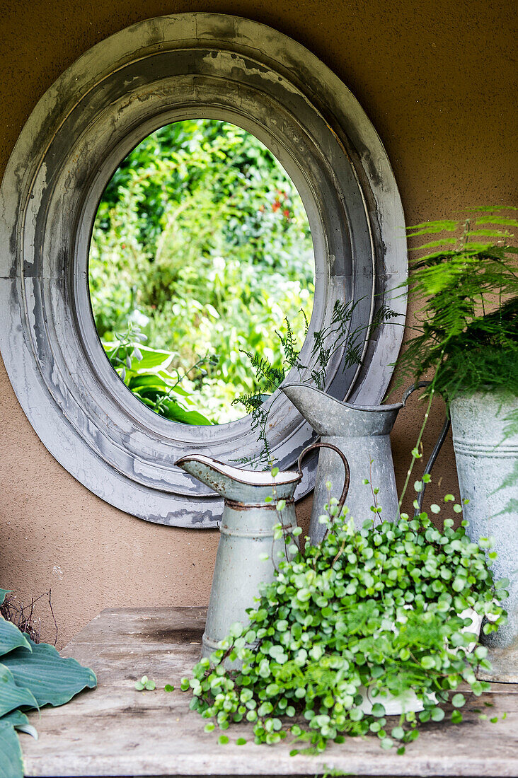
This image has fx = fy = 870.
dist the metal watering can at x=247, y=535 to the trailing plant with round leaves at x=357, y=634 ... 25 cm
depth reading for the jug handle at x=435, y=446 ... 151 cm
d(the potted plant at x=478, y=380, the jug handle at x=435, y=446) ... 19 cm
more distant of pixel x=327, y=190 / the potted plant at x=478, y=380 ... Pixel x=327, y=190
